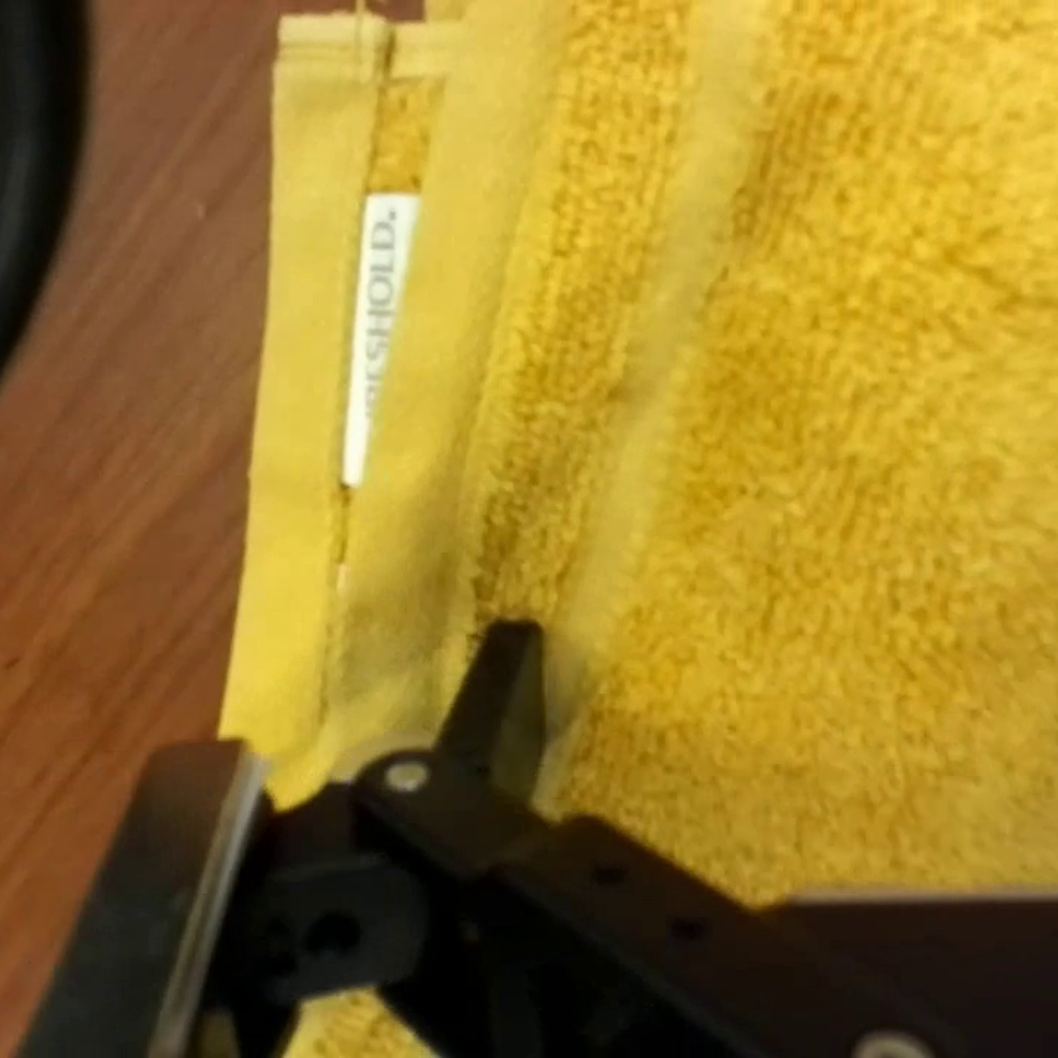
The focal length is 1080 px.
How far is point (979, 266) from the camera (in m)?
0.14
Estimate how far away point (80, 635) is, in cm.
19.7
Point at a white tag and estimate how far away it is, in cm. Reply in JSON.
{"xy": [378, 337], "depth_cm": 16.7}
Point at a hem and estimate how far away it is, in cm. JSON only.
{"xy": [297, 369], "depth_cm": 17.2}
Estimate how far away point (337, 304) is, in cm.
16.9
